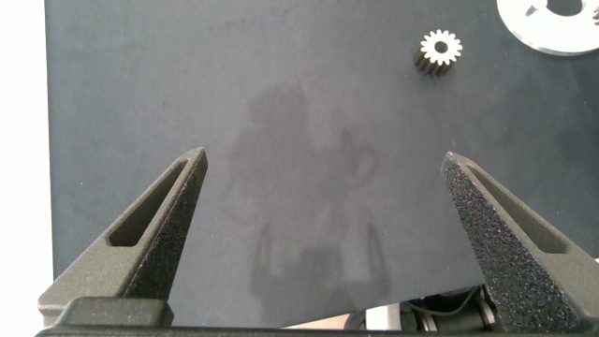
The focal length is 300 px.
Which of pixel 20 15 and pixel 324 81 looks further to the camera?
pixel 20 15

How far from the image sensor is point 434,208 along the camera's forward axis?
1.027ft

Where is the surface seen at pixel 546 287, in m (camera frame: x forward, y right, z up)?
(0.071, 0.058, -0.028)

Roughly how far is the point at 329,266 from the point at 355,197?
2.92 inches

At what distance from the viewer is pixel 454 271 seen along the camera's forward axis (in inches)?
11.79

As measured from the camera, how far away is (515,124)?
0.329m

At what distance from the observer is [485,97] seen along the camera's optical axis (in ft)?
1.102

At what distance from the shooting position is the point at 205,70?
35.5 cm

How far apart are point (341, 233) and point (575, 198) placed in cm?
24.4

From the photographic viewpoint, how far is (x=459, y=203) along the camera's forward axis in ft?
0.371

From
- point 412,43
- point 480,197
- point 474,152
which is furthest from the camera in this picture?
point 412,43

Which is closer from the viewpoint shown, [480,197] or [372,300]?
[480,197]

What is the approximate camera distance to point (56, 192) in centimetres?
33.0

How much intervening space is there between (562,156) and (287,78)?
309mm

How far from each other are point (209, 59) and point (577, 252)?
365 millimetres

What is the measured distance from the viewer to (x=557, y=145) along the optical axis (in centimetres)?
32.3

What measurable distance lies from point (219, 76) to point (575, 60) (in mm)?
406

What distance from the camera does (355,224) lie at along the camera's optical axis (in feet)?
1.026

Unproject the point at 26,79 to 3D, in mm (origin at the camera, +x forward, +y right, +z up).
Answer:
(361, -326, 107)

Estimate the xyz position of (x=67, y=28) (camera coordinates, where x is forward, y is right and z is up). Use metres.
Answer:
(0.373, -0.287, 0.173)

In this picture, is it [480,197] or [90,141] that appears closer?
[480,197]

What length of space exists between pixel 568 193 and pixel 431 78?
0.605 feet

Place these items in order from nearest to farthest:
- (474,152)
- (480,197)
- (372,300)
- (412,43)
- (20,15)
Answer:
(480,197) < (372,300) < (474,152) < (412,43) < (20,15)
